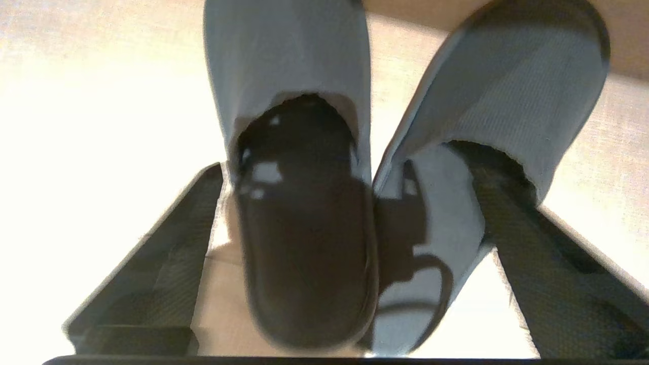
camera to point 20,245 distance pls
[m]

approx. 0.208 m

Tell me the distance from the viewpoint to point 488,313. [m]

approx. 0.220 m

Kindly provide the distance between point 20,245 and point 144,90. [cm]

approx. 12.7 cm

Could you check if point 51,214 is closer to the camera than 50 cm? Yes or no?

yes

